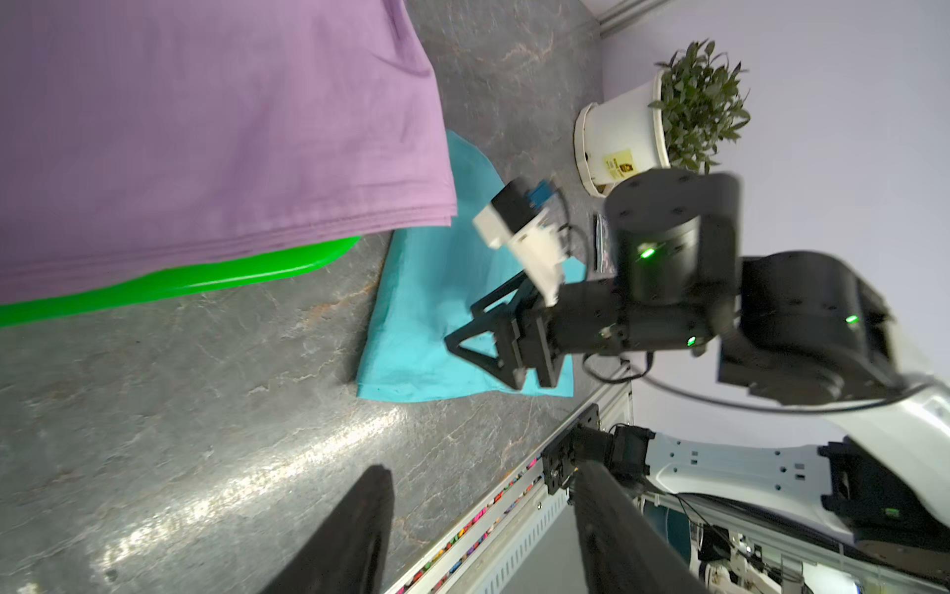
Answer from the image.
the move, not forward, that aims the claw at the lilac cloth near (213, 130) in m? Return JSON. Positive means right and down.
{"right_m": -0.098, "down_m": -0.082}
The distance from the gripper fingertips to the teal cloth near (433, 269) is what in m? Return JSON.
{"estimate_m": 0.254}
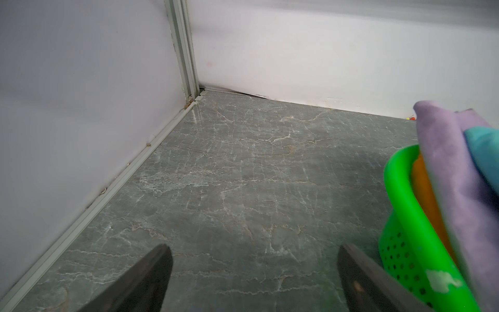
the move, not forward, that aims the claw at the lilac cloth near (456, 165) in m? Return JSON. Positive means right and down.
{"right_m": 0.132, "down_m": -0.031}
The distance from the gripper fingertips to the basket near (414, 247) is what in m? Return JSON.
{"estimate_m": 0.097}
